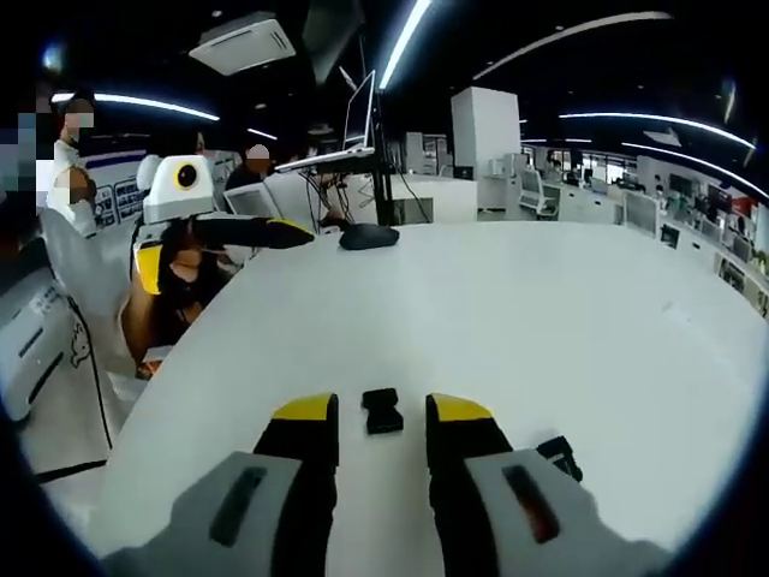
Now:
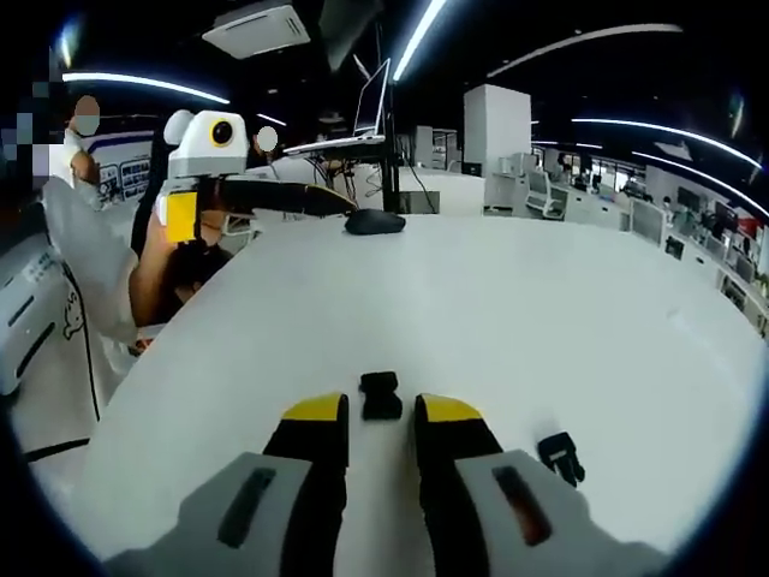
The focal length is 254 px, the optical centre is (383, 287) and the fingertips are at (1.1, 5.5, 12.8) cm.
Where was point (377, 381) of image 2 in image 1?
[379, 398]
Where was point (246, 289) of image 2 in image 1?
[246, 309]
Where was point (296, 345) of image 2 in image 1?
[297, 363]
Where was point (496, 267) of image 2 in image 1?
[491, 274]
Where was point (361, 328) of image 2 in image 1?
[359, 343]
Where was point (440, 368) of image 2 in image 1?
[438, 378]
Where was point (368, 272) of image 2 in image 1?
[363, 286]
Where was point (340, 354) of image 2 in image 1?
[340, 369]
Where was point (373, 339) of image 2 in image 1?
[370, 352]
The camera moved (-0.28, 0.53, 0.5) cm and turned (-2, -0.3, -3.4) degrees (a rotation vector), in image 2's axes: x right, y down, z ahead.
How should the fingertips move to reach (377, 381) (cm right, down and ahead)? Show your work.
In image 1: (379, 398)
Lens distortion: small
With the camera's turn undone = (379, 398) rotated by (2, 0.3, 3.4) degrees = (374, 387)
Disparity in y = 387 - 381 = 6 px, too small to triangulate
Depth by eye ≈ 13.7 cm
Right of the camera ≈ -0.3 cm
Down from the camera ≈ 5.3 cm
Offset = (right, down, depth) - fingertips = (-0.3, 5.3, 13.7) - (1.1, 5.5, 12.8) = (-1.4, -0.2, 0.9) cm
Between the fingers? maybe
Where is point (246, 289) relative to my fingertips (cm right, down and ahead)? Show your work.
In image 1: (246, 309)
Lens distortion: too large to triangulate
Depth by eye ≈ 25.1 cm
Right of the camera ≈ -15.1 cm
Down from the camera ≈ 0.2 cm
Offset = (right, down, depth) - fingertips = (-15.1, 0.2, 25.1) - (1.1, 5.5, 12.8) = (-16.2, -5.3, 12.3) cm
Between the fingers? no
